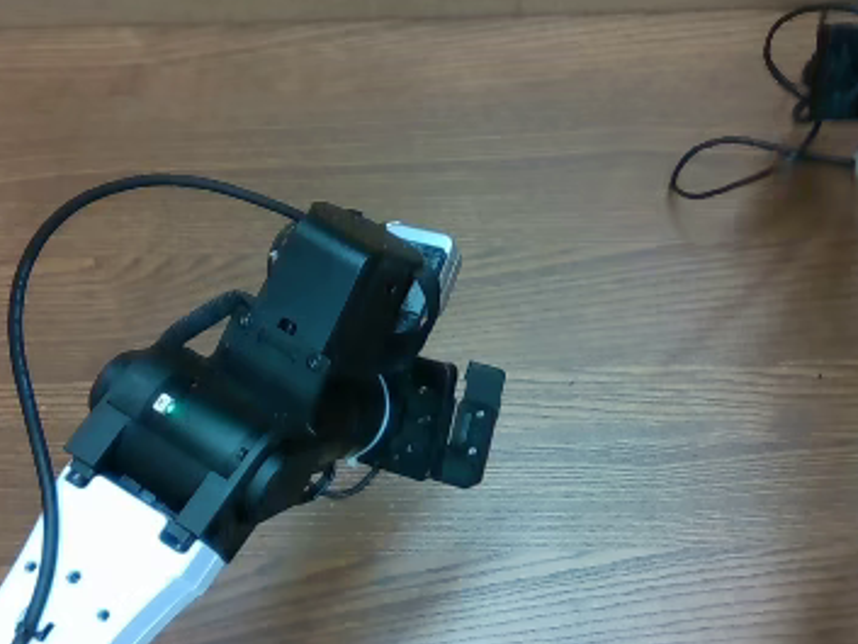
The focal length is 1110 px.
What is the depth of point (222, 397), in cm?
43.3
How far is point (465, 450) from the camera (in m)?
0.598
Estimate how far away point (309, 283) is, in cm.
46.6
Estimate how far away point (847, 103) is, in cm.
82.4
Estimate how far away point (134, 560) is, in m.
0.410
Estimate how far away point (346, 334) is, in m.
0.487
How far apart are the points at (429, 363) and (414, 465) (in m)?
0.055
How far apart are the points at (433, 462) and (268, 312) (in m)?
0.149
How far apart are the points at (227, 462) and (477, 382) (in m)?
0.210
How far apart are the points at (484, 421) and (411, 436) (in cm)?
4.0
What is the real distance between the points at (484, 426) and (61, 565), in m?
0.251
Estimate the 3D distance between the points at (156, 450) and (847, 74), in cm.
63.0
